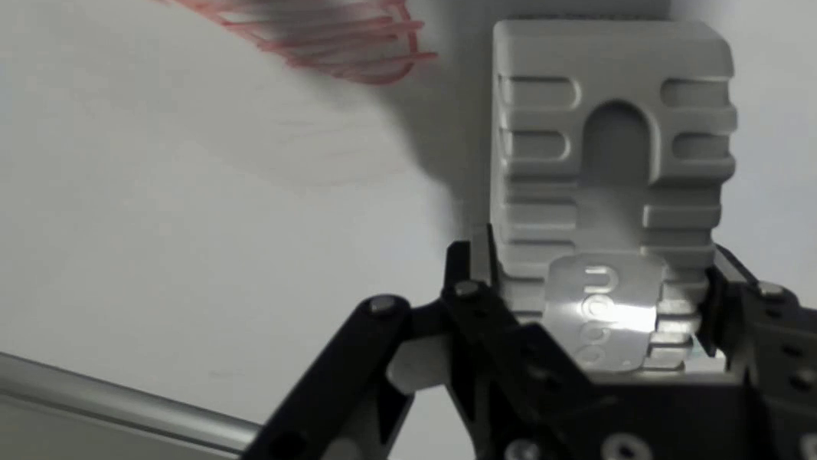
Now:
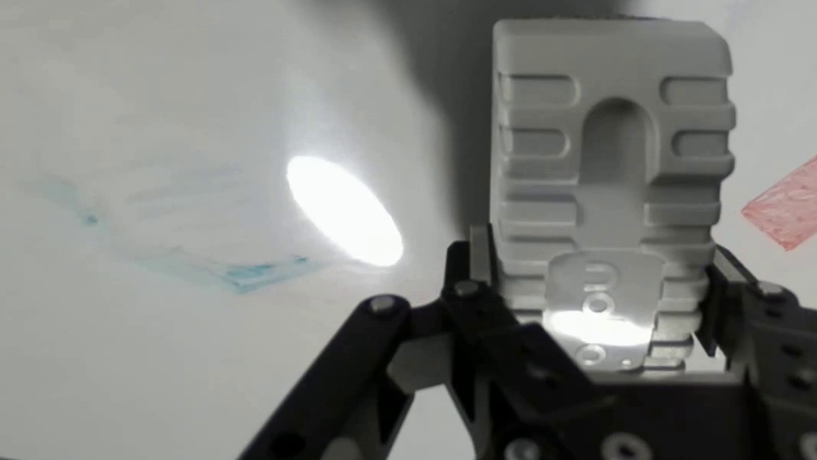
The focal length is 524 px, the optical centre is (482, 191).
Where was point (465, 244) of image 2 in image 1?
on the gripper
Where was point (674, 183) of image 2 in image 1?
moved
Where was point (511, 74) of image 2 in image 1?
moved
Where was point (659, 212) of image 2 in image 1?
moved
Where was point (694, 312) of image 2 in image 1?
moved
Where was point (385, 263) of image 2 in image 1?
hidden
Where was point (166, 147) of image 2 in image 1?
hidden
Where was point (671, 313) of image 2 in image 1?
moved
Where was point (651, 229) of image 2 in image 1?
moved
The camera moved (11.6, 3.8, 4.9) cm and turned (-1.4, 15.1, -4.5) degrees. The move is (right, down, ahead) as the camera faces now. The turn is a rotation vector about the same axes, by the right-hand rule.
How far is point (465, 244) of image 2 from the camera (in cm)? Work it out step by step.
In image 1: it moves with the camera, so can't triangulate
Depth ≈ 15.0 cm
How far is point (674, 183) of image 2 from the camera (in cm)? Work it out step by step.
In image 1: it moved, so can't triangulate
Depth ≈ 13.0 cm
